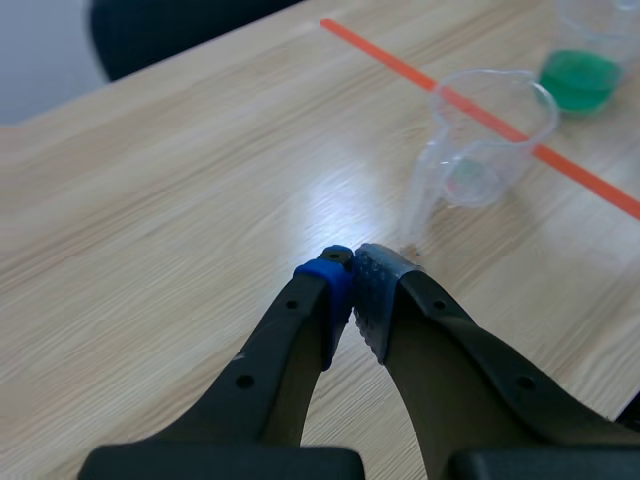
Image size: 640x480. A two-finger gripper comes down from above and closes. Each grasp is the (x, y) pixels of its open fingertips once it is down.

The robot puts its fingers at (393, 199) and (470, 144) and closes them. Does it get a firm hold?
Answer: Yes

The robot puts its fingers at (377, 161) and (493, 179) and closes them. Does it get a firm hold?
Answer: No

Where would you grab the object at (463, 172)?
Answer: [[422, 148], [527, 181]]

